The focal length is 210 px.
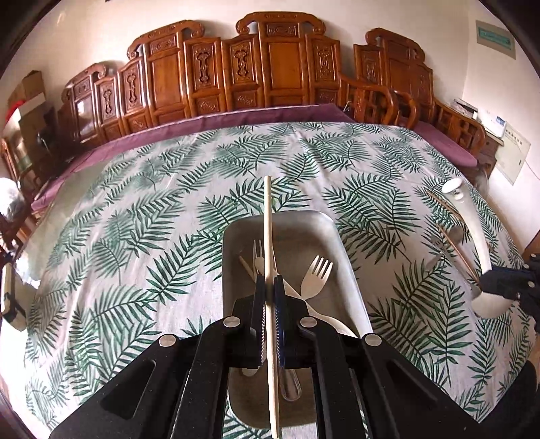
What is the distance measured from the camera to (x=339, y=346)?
65 millimetres

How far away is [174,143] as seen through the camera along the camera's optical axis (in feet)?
1.723

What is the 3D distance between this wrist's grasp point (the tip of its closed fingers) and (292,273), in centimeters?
11.4

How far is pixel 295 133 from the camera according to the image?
1.684 feet

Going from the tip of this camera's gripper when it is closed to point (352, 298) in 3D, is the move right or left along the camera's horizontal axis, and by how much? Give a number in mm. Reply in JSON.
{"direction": "right", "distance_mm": 79}

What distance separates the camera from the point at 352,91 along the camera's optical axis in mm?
890

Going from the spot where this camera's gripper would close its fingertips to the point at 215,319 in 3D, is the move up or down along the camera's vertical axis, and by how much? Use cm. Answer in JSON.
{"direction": "down", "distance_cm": 6.4}

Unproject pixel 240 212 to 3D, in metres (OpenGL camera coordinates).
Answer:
(-0.046, 0.027, -0.317)

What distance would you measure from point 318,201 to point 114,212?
396 mm

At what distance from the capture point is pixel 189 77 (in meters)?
0.908

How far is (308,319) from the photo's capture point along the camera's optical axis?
81 millimetres

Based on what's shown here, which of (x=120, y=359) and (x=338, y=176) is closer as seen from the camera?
(x=120, y=359)

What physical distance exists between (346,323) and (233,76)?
1262 mm

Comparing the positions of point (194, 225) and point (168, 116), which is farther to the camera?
point (168, 116)

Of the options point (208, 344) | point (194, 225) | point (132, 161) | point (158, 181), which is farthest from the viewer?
point (132, 161)

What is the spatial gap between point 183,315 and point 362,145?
1.760 ft

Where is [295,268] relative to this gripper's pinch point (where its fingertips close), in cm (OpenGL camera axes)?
(3.1, -1.2, -11.3)

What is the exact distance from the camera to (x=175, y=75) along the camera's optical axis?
884 millimetres

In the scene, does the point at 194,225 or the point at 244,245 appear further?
the point at 194,225

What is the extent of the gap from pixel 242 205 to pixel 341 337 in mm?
274

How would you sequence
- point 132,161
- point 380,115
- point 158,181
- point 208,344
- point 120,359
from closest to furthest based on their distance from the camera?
point 208,344
point 120,359
point 158,181
point 132,161
point 380,115

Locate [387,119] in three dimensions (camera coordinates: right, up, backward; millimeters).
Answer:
(474, 444, -649)

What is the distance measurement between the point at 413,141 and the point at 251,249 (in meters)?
0.653

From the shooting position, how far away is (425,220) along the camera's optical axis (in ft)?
0.967

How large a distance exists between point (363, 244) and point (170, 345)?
10.51 inches

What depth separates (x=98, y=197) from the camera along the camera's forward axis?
0.383m

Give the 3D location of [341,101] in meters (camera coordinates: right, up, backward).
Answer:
(0.431, 0.772, -1.027)
